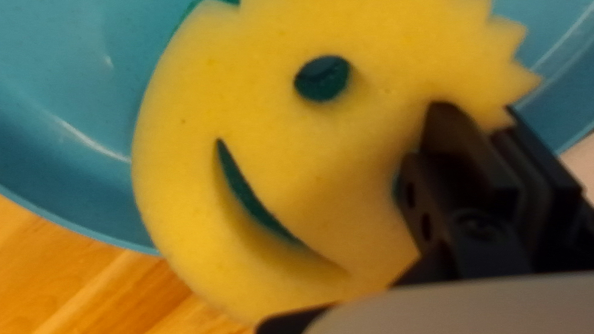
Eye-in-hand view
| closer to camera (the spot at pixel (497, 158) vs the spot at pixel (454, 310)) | The spot at pixel (454, 310) |
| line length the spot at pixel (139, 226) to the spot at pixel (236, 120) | 58 mm |
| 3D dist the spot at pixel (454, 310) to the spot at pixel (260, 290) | 91 mm |
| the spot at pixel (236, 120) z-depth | 146 mm |
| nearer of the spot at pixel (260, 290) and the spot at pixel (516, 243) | The spot at pixel (516, 243) |
